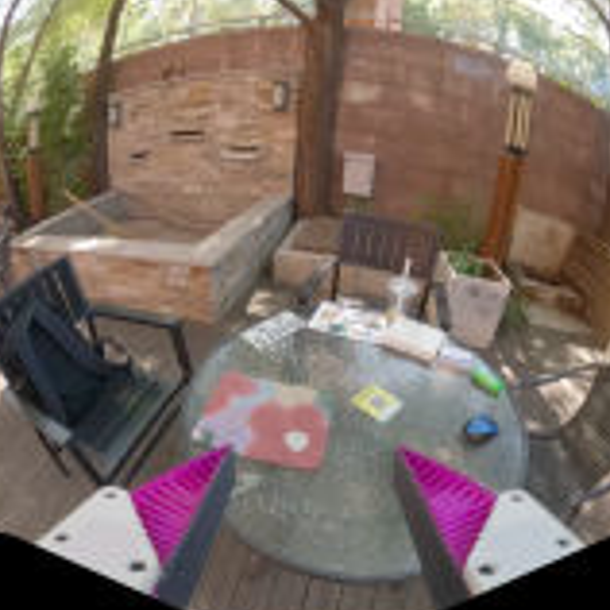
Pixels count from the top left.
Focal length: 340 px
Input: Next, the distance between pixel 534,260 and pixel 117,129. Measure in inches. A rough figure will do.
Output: 206 inches
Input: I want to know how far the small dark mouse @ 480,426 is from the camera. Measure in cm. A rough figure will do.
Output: 61 centimetres
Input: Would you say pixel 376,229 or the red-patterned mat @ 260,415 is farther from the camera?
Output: pixel 376,229
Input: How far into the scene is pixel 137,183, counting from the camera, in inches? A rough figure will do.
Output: 146 inches
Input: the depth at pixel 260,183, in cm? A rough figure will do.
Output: 346 centimetres
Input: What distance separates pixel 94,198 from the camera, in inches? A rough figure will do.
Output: 138 inches
